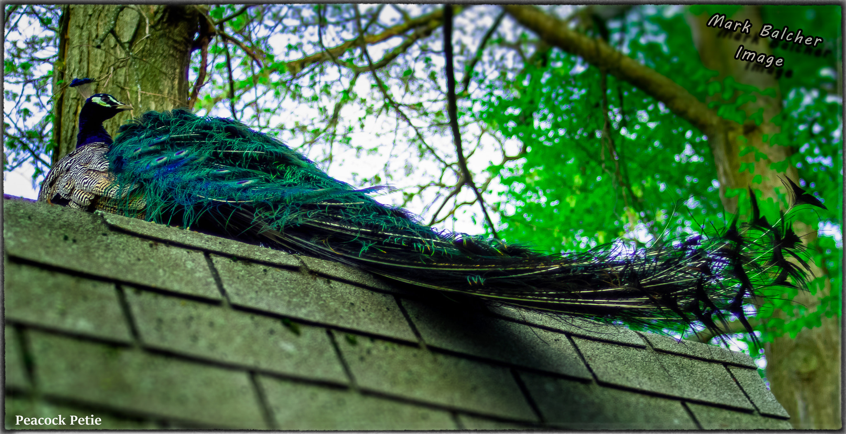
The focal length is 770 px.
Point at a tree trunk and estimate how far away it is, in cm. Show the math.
Location: (811, 348)
Edges: (706, 13), (821, 425)
Span in the image = sqrt((821 - 706)**2 + (425 - 13)**2) = 428 px
Actual span ~ 167.1 cm
Depth = focal length * actual span / span in the image = 770 * 167.1 / 428 = 300.6 cm
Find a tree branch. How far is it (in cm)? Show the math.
Location: (618, 66)
Edges: (506, 5), (723, 122)
Span in the image = sqrt((723 - 506)**2 + (122 - 5)**2) = 247 px
Actual span ~ 99.2 cm
Depth = focal length * actual span / span in the image = 770 * 99.2 / 247 = 309.2 cm
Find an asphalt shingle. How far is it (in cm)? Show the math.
Location: (145, 382)
Edges: (33, 357), (260, 408)
Span in the image = sqrt((260 - 33)**2 + (408 - 357)**2) = 233 px
Actual span ~ 29.6 cm
Depth = focal length * actual span / span in the image = 770 * 29.6 / 233 = 97.8 cm
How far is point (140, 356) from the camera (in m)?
1.004
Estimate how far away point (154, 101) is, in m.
2.078
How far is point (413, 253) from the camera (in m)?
1.337
